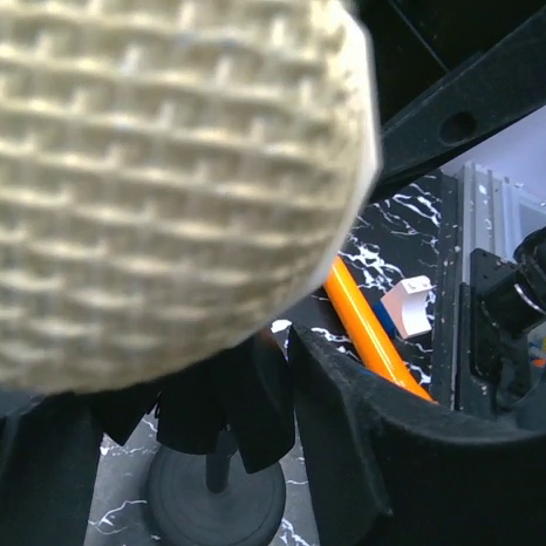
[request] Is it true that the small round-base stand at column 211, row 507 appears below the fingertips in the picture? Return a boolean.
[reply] True.
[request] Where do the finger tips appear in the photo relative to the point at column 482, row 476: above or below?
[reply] In the photo, the finger tips are above the point at column 482, row 476.
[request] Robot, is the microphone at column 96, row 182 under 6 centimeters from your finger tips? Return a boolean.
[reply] false
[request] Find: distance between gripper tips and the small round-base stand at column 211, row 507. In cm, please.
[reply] It measures 27.8 centimeters.
